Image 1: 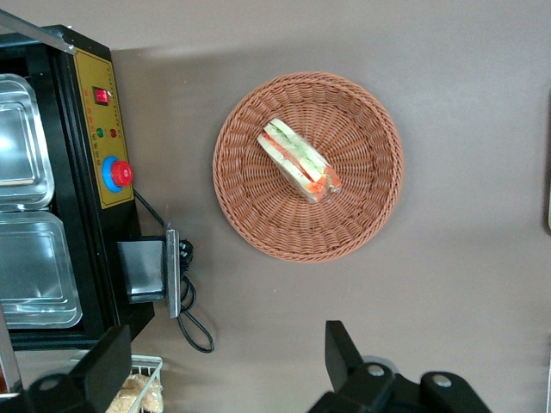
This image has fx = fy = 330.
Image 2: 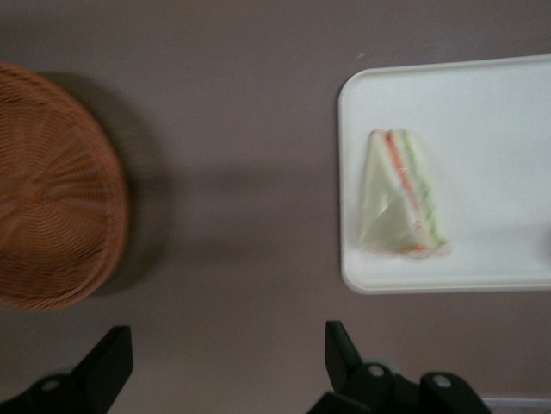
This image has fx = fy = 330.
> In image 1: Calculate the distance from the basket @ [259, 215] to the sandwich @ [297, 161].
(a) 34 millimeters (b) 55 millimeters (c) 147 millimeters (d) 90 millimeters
c
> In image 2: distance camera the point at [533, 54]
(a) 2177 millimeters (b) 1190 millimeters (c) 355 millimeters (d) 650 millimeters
c
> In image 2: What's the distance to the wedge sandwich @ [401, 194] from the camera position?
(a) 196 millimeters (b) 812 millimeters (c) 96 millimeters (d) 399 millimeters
d
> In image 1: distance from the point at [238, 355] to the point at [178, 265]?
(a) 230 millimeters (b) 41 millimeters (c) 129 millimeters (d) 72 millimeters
a
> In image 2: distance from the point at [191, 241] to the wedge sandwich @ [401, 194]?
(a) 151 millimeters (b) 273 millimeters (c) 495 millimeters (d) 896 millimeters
b
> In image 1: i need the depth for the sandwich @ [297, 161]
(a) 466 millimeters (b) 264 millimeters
a
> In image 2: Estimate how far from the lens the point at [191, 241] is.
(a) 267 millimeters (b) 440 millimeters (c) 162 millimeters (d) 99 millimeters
b
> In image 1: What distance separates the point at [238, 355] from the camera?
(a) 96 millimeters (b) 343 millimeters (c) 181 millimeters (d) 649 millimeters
d
